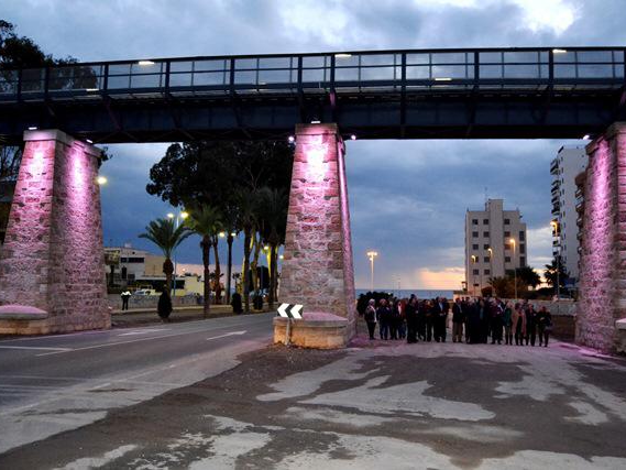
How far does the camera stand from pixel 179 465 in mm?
5515

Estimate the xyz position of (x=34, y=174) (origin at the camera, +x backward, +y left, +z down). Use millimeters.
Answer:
(-21634, 11345, -2467)

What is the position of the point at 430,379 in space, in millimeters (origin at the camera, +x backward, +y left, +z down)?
(-11593, -2603, 3186)

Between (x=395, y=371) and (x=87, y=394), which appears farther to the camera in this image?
(x=395, y=371)

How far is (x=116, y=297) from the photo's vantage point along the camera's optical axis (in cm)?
4675

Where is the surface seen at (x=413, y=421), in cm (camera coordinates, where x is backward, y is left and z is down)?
(-768, -147, 272)

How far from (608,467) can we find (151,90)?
19.8m

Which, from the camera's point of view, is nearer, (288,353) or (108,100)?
(288,353)

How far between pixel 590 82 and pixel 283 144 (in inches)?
1580

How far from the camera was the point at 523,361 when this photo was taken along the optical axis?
1485 cm

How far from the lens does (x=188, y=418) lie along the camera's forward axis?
7631 mm

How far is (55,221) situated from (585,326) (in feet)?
69.6

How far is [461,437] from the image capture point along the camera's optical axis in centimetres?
678

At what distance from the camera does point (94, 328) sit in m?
24.0

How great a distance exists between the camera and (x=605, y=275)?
18263 millimetres

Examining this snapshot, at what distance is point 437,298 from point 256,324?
1337cm

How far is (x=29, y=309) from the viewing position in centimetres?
2042

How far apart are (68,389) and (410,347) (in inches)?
460

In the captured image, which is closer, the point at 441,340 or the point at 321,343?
the point at 321,343

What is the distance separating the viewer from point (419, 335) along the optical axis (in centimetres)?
2151

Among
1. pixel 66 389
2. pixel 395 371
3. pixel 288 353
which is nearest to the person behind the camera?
pixel 66 389

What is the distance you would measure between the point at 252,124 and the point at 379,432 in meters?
16.4

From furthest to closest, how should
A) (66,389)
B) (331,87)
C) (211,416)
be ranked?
(331,87) > (66,389) > (211,416)
